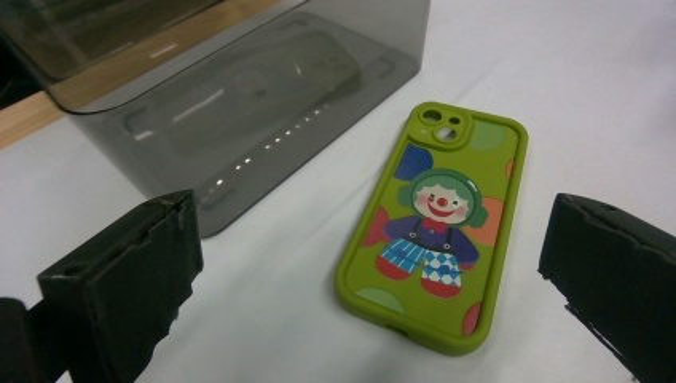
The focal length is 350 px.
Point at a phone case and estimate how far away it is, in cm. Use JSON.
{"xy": [418, 272], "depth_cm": 16.9}
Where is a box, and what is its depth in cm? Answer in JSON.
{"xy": [212, 88], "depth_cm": 28.7}
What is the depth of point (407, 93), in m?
0.26
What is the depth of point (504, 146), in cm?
21.2
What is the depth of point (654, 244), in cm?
6.2
